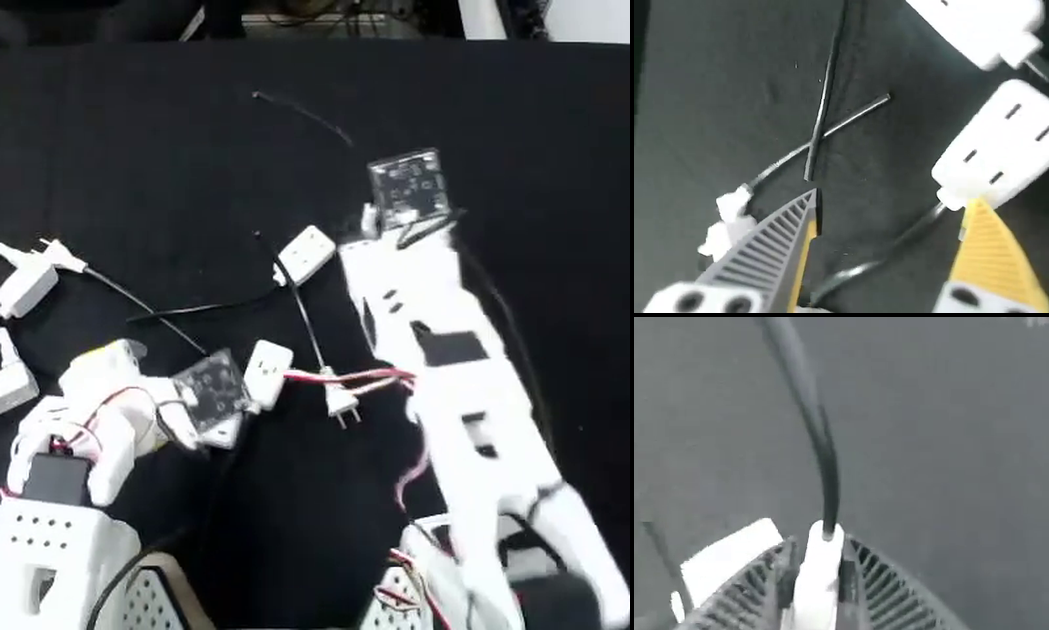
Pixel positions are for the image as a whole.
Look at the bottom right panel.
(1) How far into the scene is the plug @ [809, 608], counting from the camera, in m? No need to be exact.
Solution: 0.12 meters.
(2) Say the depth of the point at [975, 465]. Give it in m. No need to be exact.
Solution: Depth: 0.27 meters.
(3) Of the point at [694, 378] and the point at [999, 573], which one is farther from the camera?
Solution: The point at [694, 378], it's more distant.
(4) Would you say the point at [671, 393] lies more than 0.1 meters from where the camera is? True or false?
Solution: true
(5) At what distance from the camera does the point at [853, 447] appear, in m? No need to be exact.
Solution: Estimated at 0.28 meters.
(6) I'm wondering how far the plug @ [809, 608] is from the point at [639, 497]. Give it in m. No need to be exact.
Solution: 0.17 meters or so.
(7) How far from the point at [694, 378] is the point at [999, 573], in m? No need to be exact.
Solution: Somewhere around 0.23 meters.
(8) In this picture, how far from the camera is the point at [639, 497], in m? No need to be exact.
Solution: Looks like 0.25 meters.
